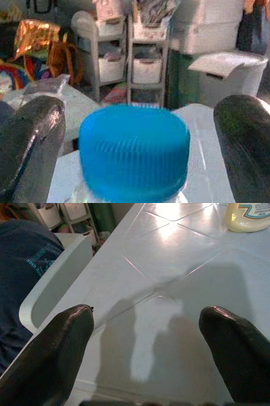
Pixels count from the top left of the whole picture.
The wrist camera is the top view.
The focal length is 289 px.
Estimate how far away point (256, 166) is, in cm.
7.0
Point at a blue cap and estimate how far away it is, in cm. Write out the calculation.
Pixel: (132, 152)
Edges: (79, 155), (189, 155)
Size in the image = 189 - 79 = 110 px
Actual size ≈ 2.9 cm
Depth = focal length * actual size / size in the image = 289 * 2.9 / 110 = 7.6 cm
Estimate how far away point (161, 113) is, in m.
0.083
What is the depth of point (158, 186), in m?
0.069
